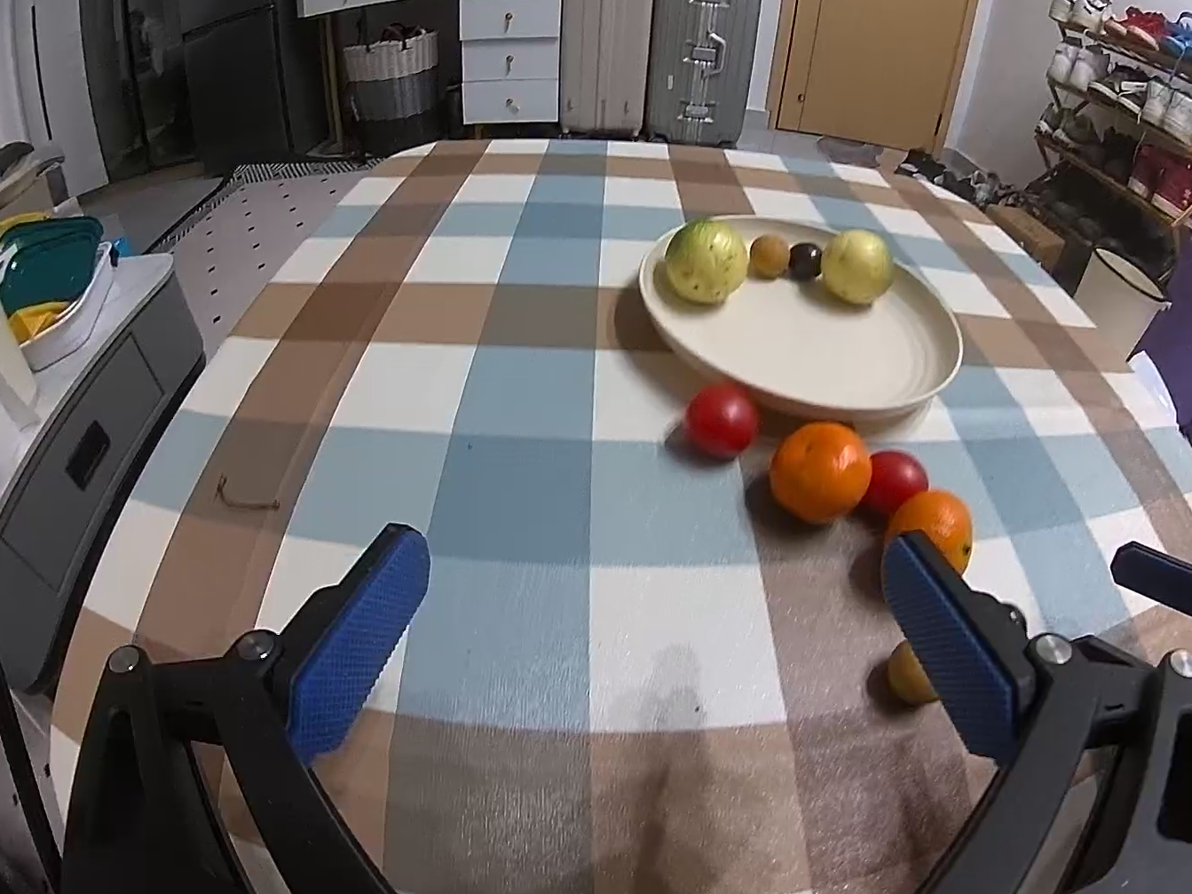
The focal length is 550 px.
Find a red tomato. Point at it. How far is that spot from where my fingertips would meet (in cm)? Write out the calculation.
Where the fingertips would meet: at (653, 513), depth ≈ 13.1 cm
Red tomato: at (720, 419), depth ≈ 22.9 cm
Ahead = object depth - fingertip depth = 22.9 - 13.1 = 9.8 cm
Right of the fingertips ≈ 2.8 cm
Down from the fingertips ≈ -1.4 cm
Distance = √(ahead² + right² + down²) = √(9.8² + 2.8² + (-1.4)²) = 10.3 cm
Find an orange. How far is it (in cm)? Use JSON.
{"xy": [821, 473], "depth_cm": 19.9}
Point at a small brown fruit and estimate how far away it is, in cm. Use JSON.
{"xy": [767, 256], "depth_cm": 35.1}
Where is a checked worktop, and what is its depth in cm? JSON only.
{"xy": [510, 364], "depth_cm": 27.8}
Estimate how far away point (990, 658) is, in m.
0.064
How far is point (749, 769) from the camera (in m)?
0.140
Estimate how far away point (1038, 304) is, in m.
0.403
